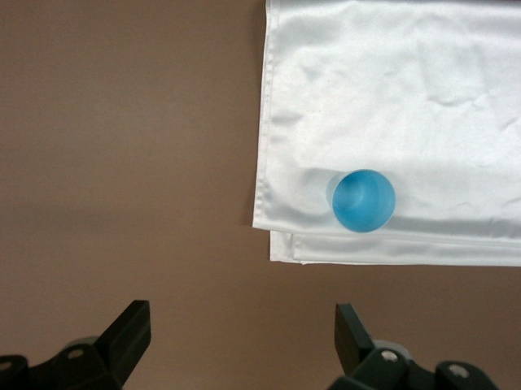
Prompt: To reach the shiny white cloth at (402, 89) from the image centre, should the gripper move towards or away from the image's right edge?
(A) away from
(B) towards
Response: B

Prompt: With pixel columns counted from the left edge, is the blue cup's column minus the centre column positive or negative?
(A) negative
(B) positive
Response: B

